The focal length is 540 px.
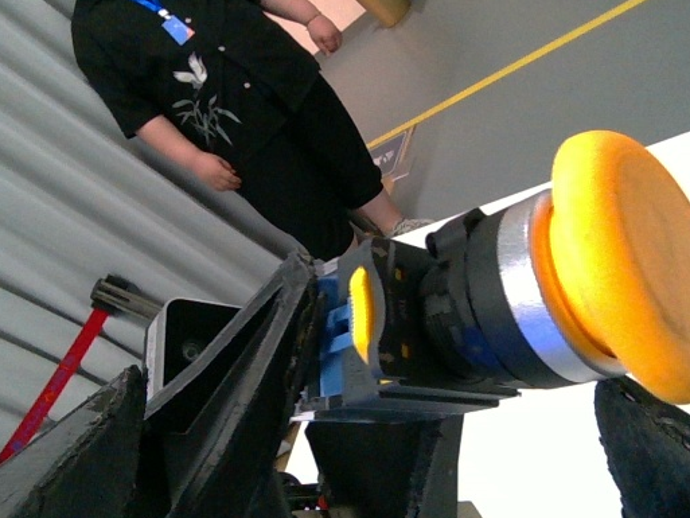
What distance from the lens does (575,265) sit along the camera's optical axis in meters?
0.071

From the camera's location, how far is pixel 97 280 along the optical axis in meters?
1.569

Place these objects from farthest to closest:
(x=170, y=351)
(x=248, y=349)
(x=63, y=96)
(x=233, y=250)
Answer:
1. (x=233, y=250)
2. (x=63, y=96)
3. (x=170, y=351)
4. (x=248, y=349)

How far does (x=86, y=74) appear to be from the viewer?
1.378 meters

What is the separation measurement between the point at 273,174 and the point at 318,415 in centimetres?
147.8

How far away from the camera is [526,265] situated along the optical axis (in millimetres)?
78

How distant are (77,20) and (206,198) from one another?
1.981ft

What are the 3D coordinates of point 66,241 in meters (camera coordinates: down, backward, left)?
(-0.051, -1.511, 0.811)

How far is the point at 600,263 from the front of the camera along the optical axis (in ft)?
0.222

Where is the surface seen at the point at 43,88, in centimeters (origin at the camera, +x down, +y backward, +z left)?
(-47.7, -144.1, 84.0)

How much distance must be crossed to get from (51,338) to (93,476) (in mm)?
1660

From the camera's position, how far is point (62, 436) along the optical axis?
7.5 centimetres

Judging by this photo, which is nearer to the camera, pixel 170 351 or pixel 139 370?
pixel 139 370

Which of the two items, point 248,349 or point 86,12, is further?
point 86,12

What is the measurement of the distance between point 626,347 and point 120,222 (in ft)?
5.478

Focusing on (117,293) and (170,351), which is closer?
(170,351)

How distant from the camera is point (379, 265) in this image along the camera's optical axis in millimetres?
99

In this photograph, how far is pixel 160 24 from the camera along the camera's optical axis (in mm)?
1308

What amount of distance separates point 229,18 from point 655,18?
138.9 centimetres

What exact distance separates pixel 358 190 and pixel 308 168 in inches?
8.88

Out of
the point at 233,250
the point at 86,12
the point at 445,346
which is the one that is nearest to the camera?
the point at 445,346

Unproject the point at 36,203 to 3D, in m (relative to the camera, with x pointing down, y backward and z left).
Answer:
(-0.155, -1.455, 0.868)

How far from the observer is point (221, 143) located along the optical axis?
1477 mm
